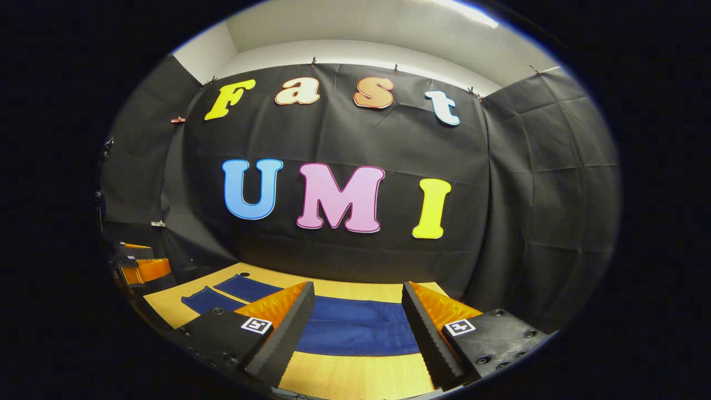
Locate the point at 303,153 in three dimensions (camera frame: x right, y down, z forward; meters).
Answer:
(-0.235, -0.258, 0.728)

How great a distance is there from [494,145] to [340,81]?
1.018 m

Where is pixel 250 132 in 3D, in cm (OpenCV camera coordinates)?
(-53.7, -41.3, 71.2)

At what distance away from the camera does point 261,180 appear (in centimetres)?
70.7

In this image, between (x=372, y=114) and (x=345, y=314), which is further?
(x=372, y=114)

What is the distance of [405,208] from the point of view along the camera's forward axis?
0.741 m

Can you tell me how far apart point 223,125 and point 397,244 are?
113.2cm

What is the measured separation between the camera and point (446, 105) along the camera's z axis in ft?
2.733

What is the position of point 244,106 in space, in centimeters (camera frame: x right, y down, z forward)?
(-61.6, -61.1, 69.1)

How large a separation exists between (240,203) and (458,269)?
119.1 cm

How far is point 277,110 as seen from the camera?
2.410ft

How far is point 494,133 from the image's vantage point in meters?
0.780

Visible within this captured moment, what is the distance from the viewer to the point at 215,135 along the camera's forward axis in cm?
65.2

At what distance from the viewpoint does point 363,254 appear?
761 mm

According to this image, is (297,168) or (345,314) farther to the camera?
(297,168)

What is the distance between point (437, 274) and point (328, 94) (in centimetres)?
123.2

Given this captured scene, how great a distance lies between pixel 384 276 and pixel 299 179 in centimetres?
65.3

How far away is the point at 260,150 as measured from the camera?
0.712m

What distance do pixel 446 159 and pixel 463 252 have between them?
566 millimetres

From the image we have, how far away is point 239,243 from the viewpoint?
732mm
